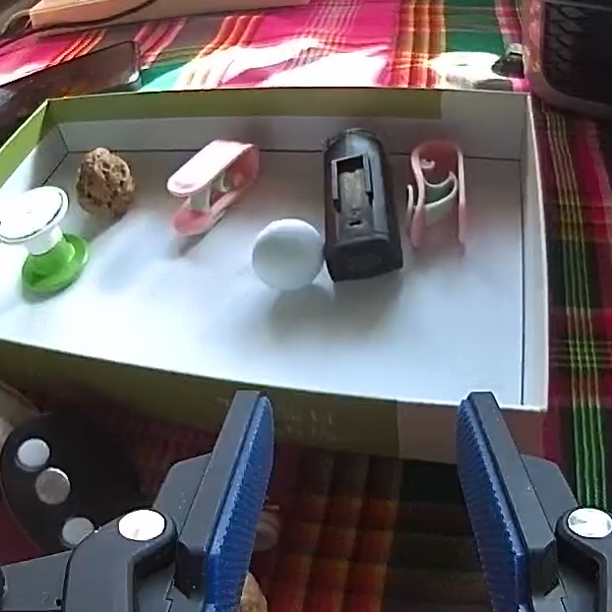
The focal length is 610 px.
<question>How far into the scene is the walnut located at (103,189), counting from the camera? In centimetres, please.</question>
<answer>24 cm from the camera.</answer>
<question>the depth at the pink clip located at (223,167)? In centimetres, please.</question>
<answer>24 cm.</answer>
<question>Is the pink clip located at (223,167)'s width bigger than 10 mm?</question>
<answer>yes</answer>
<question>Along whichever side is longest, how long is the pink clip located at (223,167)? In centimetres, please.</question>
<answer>I'd say 4 cm.</answer>
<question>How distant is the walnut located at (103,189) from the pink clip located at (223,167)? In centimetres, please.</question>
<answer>I get 5 cm.</answer>
